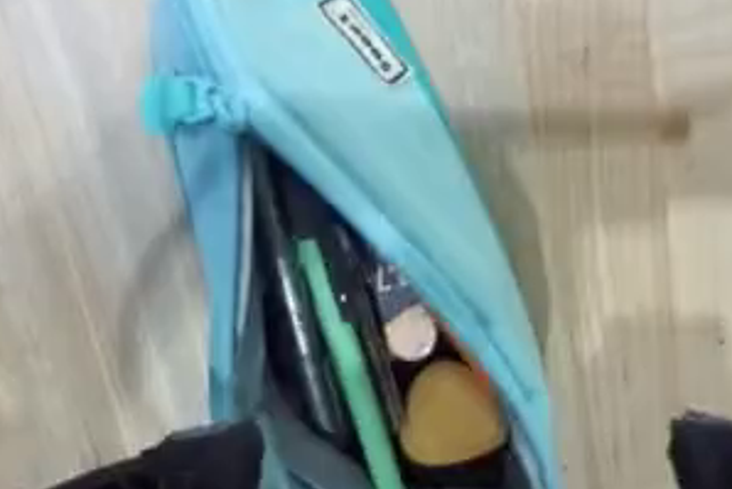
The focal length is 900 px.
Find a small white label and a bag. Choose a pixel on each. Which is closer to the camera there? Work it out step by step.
Small white label: pixel (342, 11), depth ≈ 27.9 cm
Bag: pixel (288, 62), depth ≈ 24.9 cm
Depths: 24.9 < 27.9
Closer to the camera: bag
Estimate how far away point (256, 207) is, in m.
0.293
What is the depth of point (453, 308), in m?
0.255
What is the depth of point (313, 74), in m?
0.255
